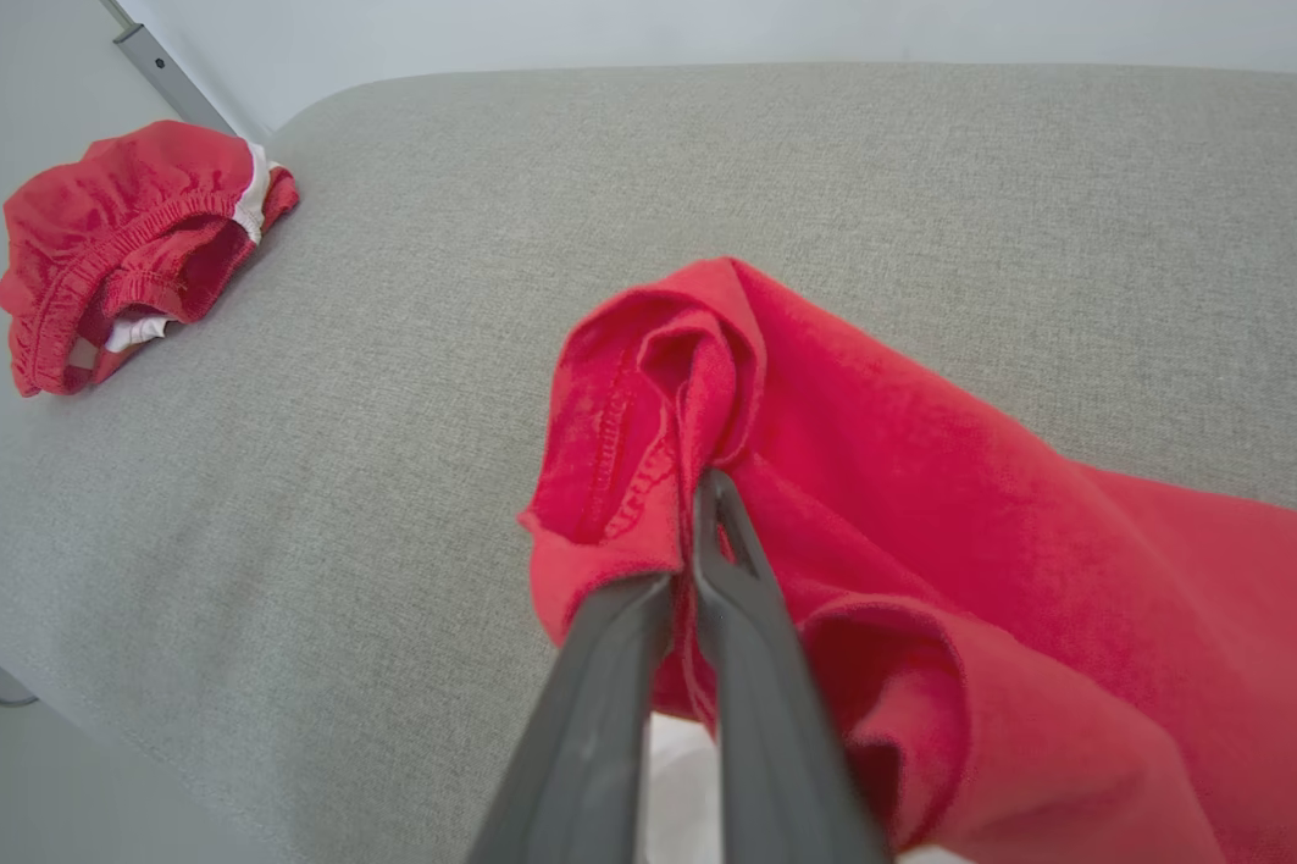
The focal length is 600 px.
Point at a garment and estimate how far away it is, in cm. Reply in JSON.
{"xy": [138, 221], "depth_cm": 31.8}
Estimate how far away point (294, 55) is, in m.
0.73
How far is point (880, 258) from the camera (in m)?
0.24
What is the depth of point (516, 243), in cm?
29.9
